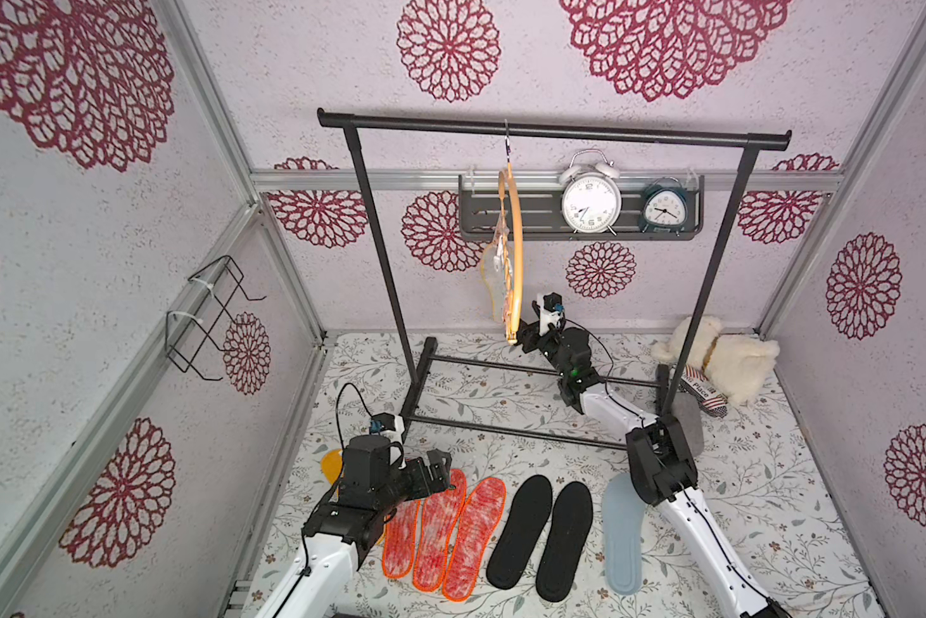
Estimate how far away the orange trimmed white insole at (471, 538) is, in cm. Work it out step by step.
Edges: (449, 599), (493, 476)
Real span ≈ 24.0 cm
Span in pixels = √((493 − 449)² + (599 − 476)²) = 131 px
Focal length ≈ 470 px
Distance = focal length × real span ÷ span in pixels = 470 × 24.0 ÷ 131 = 86.1 cm
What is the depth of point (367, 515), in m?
0.604
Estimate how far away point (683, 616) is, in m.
0.809
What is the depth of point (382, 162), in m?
0.933
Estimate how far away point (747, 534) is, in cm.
89.6
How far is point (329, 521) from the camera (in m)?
0.592
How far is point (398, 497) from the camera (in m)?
0.712
